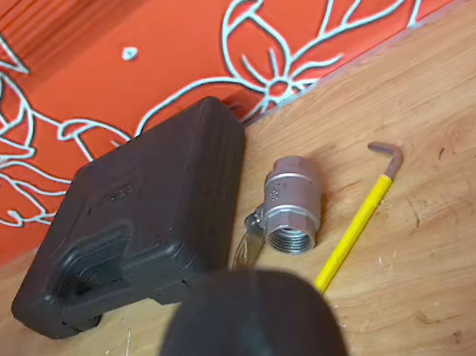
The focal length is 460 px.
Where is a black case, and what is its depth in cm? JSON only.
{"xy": [137, 236], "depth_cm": 39.8}
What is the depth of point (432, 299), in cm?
27.6
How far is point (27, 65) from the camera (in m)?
0.547
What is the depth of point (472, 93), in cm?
36.1
